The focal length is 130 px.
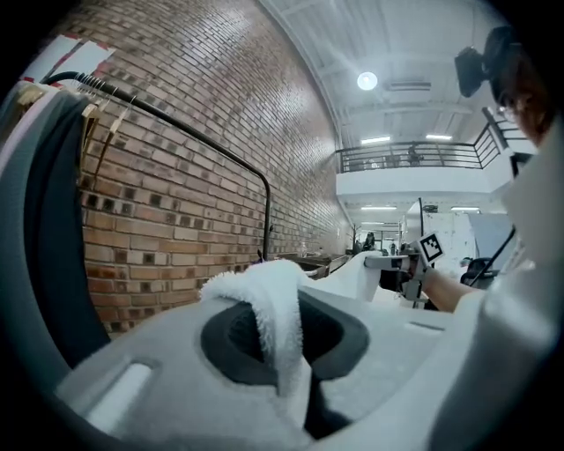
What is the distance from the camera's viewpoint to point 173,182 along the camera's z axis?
0.476 m

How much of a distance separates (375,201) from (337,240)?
5.282 feet

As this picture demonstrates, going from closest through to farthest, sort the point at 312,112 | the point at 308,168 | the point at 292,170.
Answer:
1. the point at 292,170
2. the point at 308,168
3. the point at 312,112

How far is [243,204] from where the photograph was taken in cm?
82.7

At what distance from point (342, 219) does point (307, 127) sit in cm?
324.9

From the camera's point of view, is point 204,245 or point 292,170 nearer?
point 204,245

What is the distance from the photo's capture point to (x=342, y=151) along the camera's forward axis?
345.5 cm

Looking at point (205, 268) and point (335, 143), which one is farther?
point (335, 143)

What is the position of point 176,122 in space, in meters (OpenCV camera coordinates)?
(-0.342, -0.326, 0.300)

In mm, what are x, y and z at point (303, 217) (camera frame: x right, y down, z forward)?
(255, -75, 1587)

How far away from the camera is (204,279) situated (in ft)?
1.981

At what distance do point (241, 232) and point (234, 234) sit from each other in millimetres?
50

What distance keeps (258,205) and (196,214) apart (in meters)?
0.446

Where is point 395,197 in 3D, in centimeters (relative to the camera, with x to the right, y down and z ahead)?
(292.9, -66.6, 281.8)

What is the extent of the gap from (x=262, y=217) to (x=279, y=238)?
29.7 cm

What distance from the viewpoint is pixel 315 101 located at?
2.182m

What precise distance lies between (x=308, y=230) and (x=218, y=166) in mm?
1347

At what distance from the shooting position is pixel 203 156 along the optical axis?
0.582 metres

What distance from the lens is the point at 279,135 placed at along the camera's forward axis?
1143 mm

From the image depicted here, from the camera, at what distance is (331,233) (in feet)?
9.504

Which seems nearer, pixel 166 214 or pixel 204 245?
pixel 166 214

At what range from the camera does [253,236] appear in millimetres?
902

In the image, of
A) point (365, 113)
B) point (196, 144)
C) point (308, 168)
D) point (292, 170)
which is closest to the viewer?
point (196, 144)
